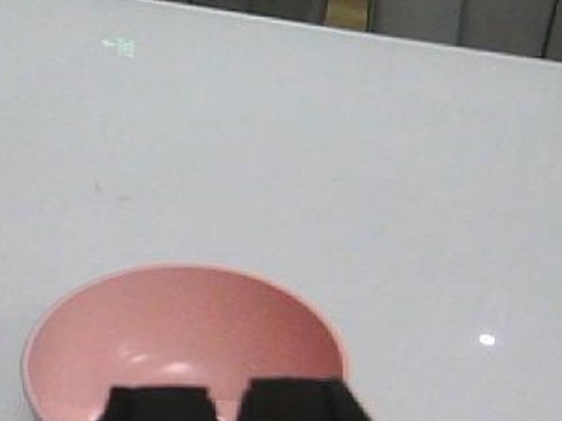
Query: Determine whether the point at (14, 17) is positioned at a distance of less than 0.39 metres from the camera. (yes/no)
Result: no
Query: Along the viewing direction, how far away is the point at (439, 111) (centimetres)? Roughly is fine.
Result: Looking through the camera, the point at (439, 111) is about 77 centimetres away.
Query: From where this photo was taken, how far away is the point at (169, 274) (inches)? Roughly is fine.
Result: The camera sees the point at (169, 274) at a depth of 17 inches.
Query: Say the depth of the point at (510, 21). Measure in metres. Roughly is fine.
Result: From the viewpoint of this photo, the point at (510, 21) is 1.30 metres away.
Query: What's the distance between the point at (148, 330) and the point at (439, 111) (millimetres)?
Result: The vector from the point at (148, 330) to the point at (439, 111) has a length of 408 millimetres.
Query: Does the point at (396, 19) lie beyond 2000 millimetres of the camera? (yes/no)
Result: no
